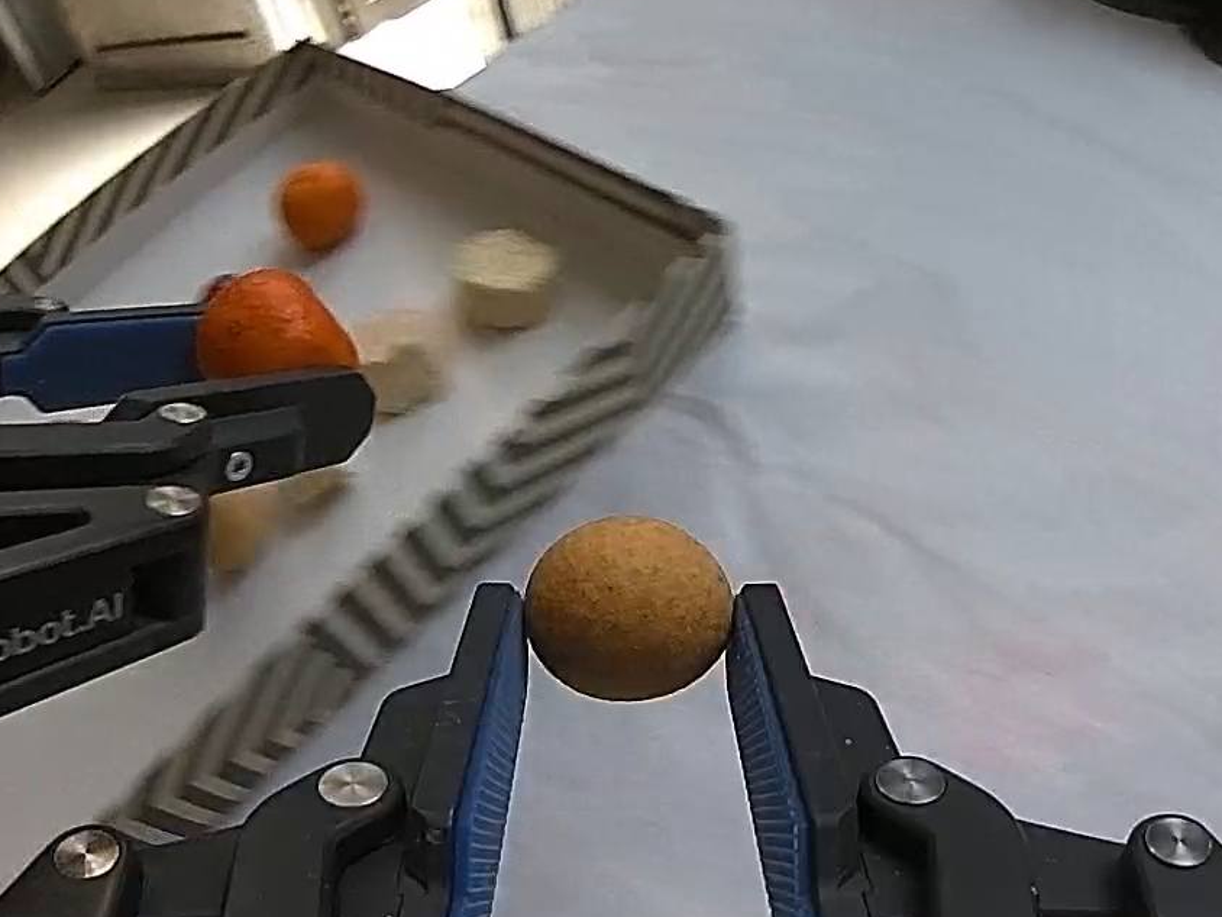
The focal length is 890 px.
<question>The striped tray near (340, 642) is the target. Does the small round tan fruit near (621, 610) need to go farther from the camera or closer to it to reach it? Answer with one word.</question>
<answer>Farther.</answer>
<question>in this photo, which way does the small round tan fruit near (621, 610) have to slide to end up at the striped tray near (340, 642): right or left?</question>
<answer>Left.</answer>
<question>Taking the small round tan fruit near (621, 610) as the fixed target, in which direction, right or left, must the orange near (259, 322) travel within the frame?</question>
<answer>Right.</answer>
